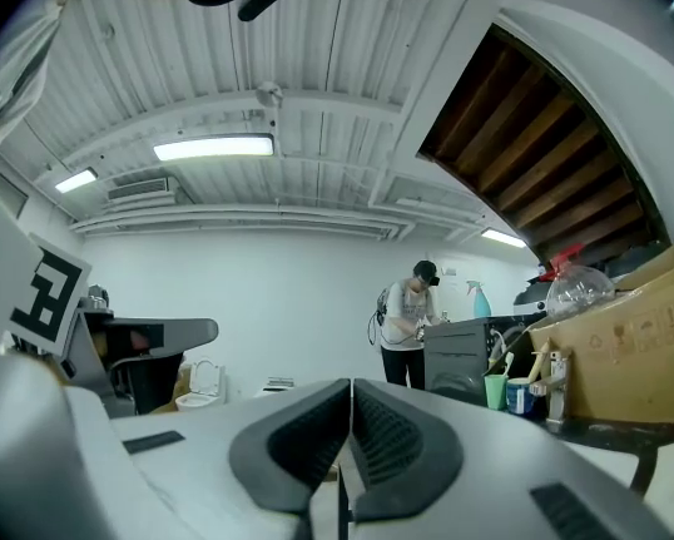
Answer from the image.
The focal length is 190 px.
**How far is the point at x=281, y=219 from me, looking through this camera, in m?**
2.490m

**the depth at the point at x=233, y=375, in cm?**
186.9cm

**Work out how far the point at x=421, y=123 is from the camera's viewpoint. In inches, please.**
49.0in

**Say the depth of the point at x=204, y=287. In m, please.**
2.182m

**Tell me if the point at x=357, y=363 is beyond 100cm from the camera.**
yes

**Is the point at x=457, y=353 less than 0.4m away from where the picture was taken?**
no

